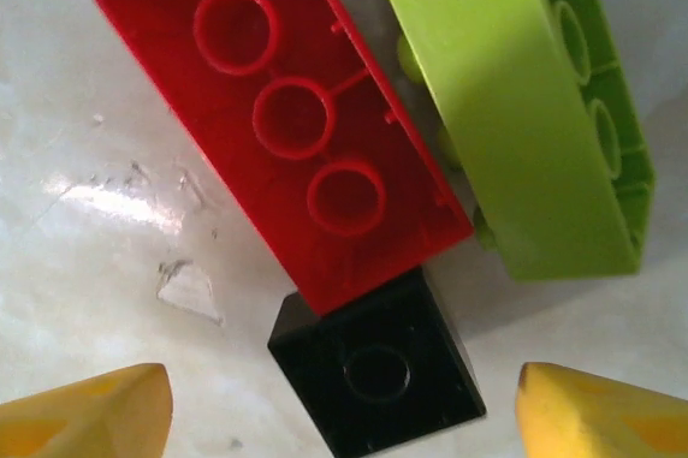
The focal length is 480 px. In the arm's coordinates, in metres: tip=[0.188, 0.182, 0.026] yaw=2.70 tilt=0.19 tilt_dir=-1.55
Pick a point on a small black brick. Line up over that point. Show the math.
Small black brick: pixel (378, 376)
Spot straight below the gripper: (345, 386)
Gap right in the picture ≈ 0.007 m
Gap up in the picture ≈ 0.004 m
Picture right, in the arm's axes = (cos(yaw), sin(yaw)) = (cos(2.70), sin(2.70)) = (-0.904, 0.427)
Picture up, in the arm's axes = (-sin(yaw), cos(yaw)) = (-0.427, -0.904)
Move = gap right * picture right + gap up * picture up = 0.007 * (-0.904, 0.427) + 0.004 * (-0.427, -0.904) = (-0.008, -0.001) m
New position = tip + move = (0.188, 0.182) + (-0.008, -0.001) = (0.180, 0.181) m
Length of the move = sqrt((-0.008)^2 + (-0.001)^2) = 0.008 m
Lined up before the move (within 0.02 m)? 0.008 < 0.02, so yes
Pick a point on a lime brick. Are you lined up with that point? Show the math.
Lime brick: pixel (522, 82)
Spot straight below the gripper: (345, 386)
Gap right in the picture ≈ 0.025 m
Gap up in the picture ≈ 0.058 m
Picture right, in the arm's axes = (cos(yaw), sin(yaw)) = (cos(2.70), sin(2.70)) = (-0.904, 0.427)
Picture up, in the arm's axes = (-sin(yaw), cos(yaw)) = (-0.427, -0.904)
Move = gap right * picture right + gap up * picture up = 0.025 * (-0.904, 0.427) + 0.058 * (-0.427, -0.904) = (-0.047, -0.042) m
New position = tip + move = (0.188, 0.182) + (-0.047, -0.042) = (0.141, 0.140) m
Length of the move = sqrt((-0.047)^2 + (-0.042)^2) = 0.063 m
Lined up (within 0.02 m)? 0.063 >= 0.02, so no
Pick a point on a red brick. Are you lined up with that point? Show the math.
Red brick: pixel (282, 113)
Spot straight below the gripper: (345, 386)
Gap right in the picture ≈ -0.010 m
Gap up in the picture ≈ 0.053 m
Picture right, in the arm's axes = (cos(yaw), sin(yaw)) = (cos(2.70), sin(2.70)) = (-0.904, 0.427)
Picture up, in the arm's axes = (-sin(yaw), cos(yaw)) = (-0.427, -0.904)
Move = gap right * picture right + gap up * picture up = -0.010 * (-0.904, 0.427) + 0.053 * (-0.427, -0.904) = (-0.014, -0.052) m
New position = tip + move = (0.188, 0.182) + (-0.014, -0.052) = (0.174, 0.130) m
Length of the move = sqrt((-0.014)^2 + (-0.052)^2) = 0.054 m
Lined up (within 0.02 m)? 0.054 >= 0.02, so no
